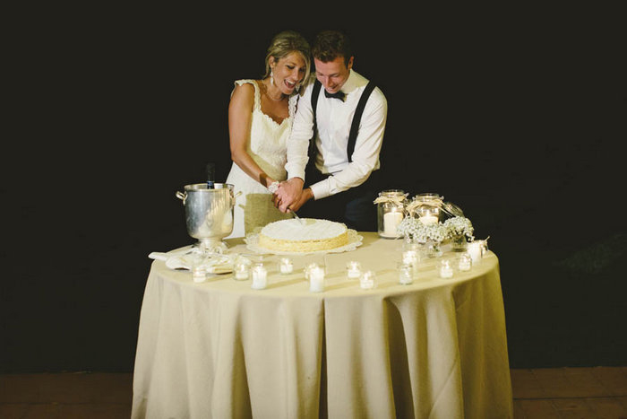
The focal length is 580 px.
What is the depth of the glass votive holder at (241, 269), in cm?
192.1
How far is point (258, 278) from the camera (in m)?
1.79
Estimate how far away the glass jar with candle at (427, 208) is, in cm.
241.2
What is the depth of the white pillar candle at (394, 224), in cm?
251.6
